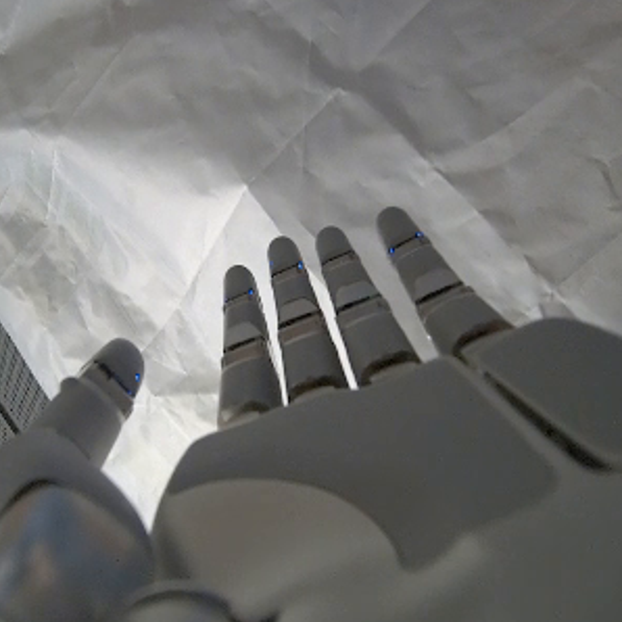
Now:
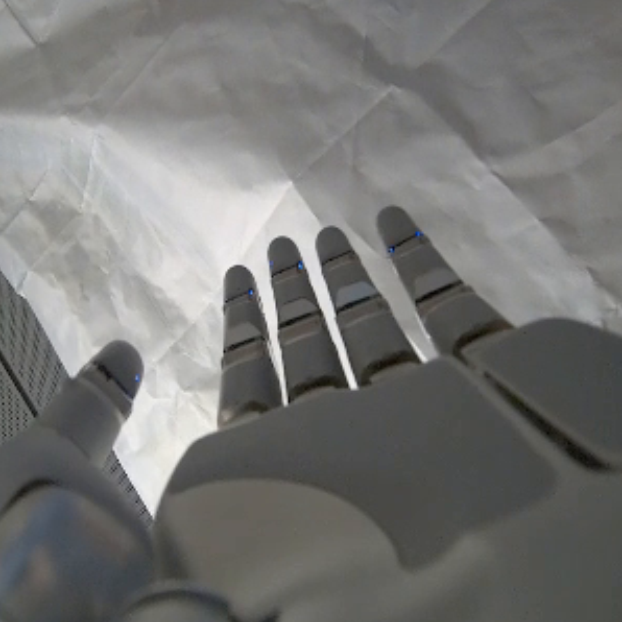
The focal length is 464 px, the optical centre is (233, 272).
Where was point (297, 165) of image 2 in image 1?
[251, 170]
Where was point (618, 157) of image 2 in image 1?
[548, 150]
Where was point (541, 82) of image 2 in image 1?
[476, 81]
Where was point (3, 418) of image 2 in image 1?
out of view
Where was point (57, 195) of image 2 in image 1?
[21, 207]
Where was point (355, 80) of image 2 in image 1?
[304, 84]
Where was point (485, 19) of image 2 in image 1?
[422, 22]
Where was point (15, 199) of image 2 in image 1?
out of view
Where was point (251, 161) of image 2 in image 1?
[207, 167]
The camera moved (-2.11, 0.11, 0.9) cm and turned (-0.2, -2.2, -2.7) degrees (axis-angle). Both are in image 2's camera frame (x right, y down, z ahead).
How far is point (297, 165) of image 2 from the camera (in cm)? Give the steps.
Match in image 1: (251, 170)
Lens distortion: small, but non-square pixels can throw off triangulation
Depth ≈ 43.4 cm
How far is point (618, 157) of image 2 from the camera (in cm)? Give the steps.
Match in image 1: (548, 150)
Lens distortion: small, but non-square pixels can throw off triangulation
Depth ≈ 33.9 cm
